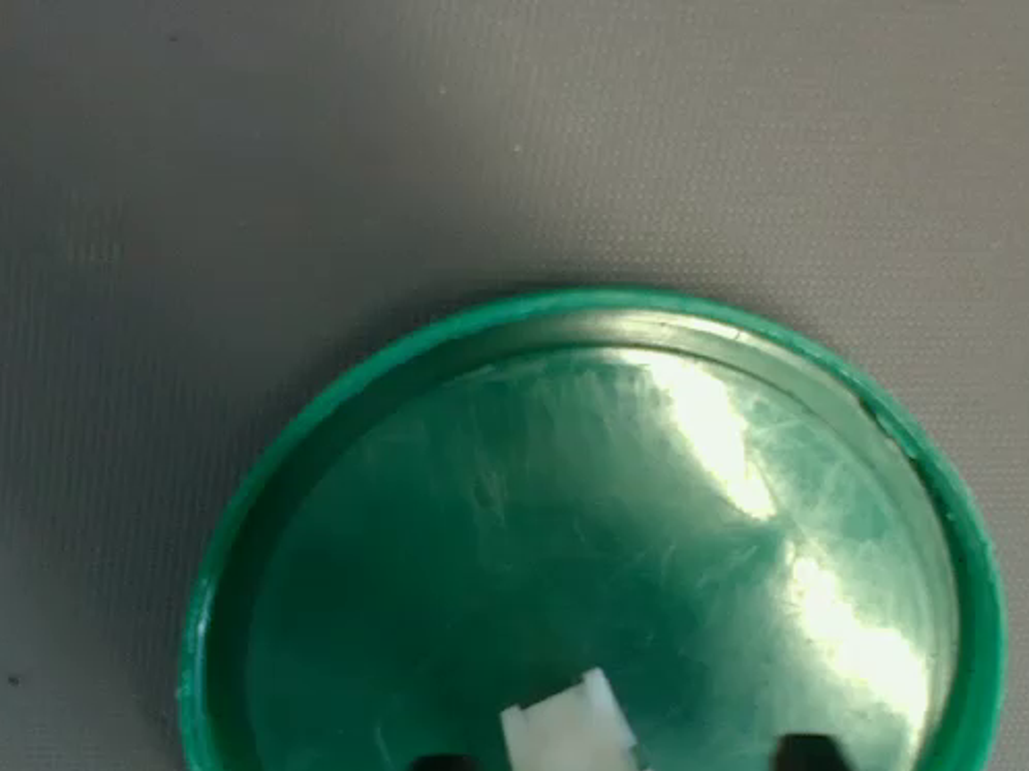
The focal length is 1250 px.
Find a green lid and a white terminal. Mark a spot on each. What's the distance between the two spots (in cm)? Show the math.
Green lid: pixel (633, 484), depth: about 12.8 cm
White terminal: pixel (569, 734), depth: about 13.1 cm
Gap in the image plane: about 2.7 cm
Depth gap = 13.1 - 12.8 = 0.3 cm
Straight-line distance = sqrt(gap in the image plane^2 + depth gap^2) = sqrt(2.7^2 + 0.3^2) = 2.7 cm
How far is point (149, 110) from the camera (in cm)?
11.4
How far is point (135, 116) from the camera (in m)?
0.114
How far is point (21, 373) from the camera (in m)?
0.121
